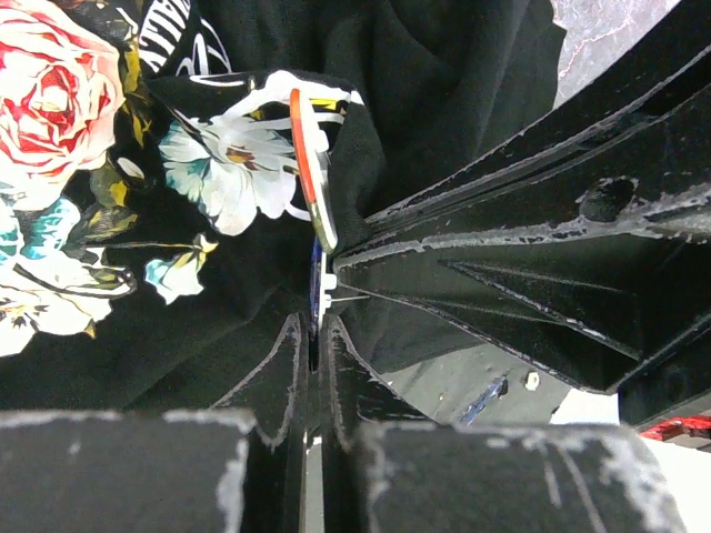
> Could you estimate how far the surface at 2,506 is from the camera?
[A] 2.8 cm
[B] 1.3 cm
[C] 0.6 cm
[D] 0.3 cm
[A]
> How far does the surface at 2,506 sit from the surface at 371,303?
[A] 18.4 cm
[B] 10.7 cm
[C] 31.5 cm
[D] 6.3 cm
[A]
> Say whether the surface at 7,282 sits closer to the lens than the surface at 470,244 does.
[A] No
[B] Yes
[A]
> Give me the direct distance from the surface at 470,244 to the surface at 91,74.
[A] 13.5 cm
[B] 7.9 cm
[A]
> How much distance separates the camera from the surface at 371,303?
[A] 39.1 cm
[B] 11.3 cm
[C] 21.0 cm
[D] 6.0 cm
[C]
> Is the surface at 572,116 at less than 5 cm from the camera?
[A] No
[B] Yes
[A]
